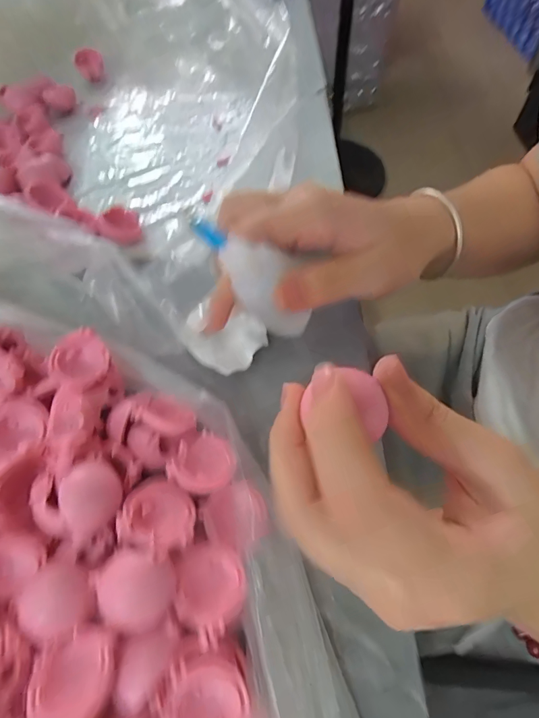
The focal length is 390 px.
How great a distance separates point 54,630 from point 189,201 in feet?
0.906

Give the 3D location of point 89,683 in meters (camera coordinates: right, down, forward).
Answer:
(-0.063, 0.113, 0.139)

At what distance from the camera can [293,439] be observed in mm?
134

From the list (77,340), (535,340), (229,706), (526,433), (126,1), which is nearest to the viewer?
(229,706)

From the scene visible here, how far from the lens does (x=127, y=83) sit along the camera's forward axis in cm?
39.3

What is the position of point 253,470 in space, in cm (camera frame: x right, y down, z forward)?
(-0.8, 5.4, 19.0)

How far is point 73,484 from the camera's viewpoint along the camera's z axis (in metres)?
0.162

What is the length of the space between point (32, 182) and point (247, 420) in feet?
0.830

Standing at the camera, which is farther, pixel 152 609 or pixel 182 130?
pixel 182 130

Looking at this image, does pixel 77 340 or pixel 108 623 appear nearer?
pixel 108 623

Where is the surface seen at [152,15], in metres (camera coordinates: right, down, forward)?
(-0.120, -0.351, 0.392)

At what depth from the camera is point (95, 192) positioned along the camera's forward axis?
0.313 metres

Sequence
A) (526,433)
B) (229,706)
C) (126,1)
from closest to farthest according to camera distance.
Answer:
(229,706) → (526,433) → (126,1)

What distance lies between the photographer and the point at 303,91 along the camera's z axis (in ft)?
1.169

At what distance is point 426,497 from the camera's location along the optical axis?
0.135 m

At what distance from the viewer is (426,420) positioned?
133 mm

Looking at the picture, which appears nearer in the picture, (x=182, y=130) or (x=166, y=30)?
(x=182, y=130)

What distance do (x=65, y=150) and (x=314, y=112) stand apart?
0.747 feet

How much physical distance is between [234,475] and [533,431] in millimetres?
245

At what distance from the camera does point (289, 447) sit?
5.27 inches

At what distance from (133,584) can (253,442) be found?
7.9 centimetres

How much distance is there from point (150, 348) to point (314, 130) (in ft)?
0.941

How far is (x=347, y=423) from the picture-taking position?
106mm
